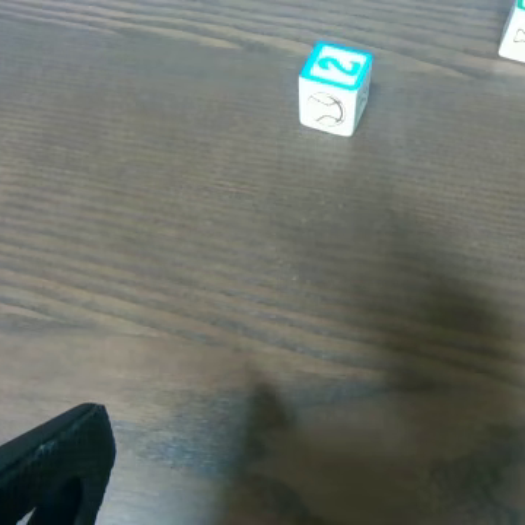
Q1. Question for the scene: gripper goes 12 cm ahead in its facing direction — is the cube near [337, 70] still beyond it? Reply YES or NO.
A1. YES

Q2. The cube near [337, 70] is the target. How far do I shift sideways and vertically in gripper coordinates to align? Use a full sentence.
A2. Move the gripper 0.6 cm to the right and 5.5 cm up.

